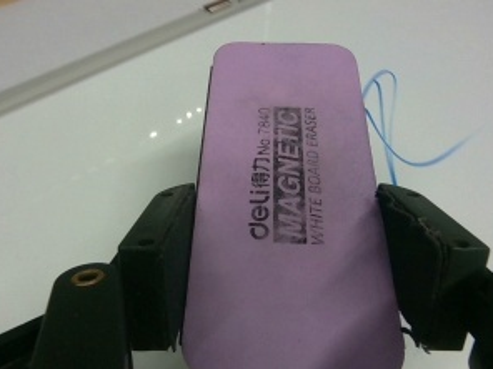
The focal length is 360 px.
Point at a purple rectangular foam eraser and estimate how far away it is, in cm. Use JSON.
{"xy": [292, 324], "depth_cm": 7.9}
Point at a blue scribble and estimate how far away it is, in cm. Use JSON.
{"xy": [385, 75], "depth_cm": 22.0}
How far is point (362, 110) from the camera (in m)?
0.104
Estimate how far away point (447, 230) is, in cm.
7.2
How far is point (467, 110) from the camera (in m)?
0.207
